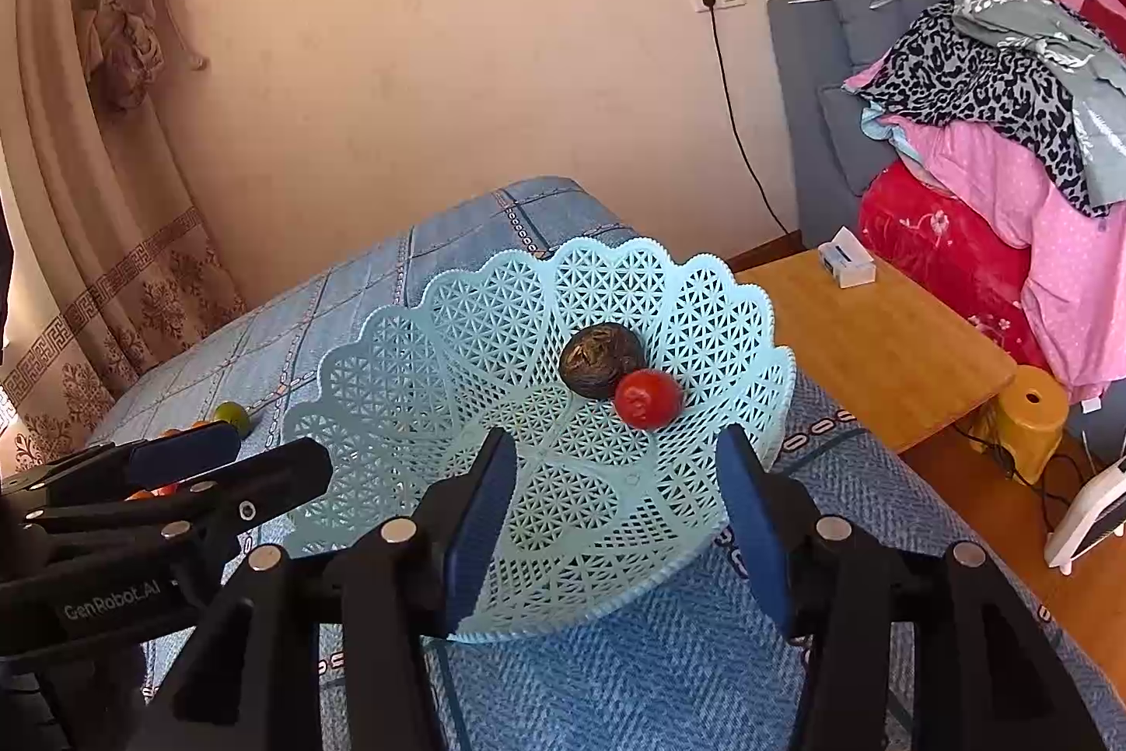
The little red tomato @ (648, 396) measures 2.9 centimeters across.
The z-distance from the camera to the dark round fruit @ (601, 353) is 22.2 centimeters.
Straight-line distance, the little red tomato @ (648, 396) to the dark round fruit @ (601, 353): 3.7 centimeters.
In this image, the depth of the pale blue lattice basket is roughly 17.8 centimeters.
